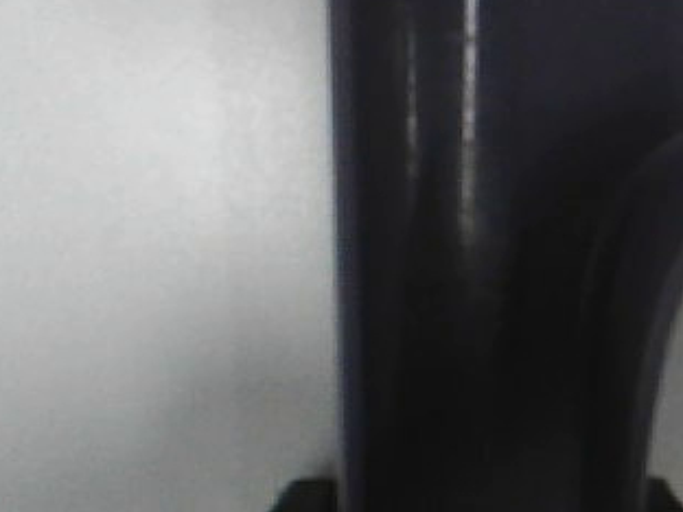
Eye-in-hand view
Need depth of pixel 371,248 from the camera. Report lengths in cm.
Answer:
11 cm
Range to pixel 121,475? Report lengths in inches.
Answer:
5 in
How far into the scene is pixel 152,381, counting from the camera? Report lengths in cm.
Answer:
12 cm
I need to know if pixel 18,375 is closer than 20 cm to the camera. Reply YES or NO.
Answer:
YES
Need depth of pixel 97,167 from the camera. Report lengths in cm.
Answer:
12 cm
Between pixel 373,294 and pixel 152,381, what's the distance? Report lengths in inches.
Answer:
1 in
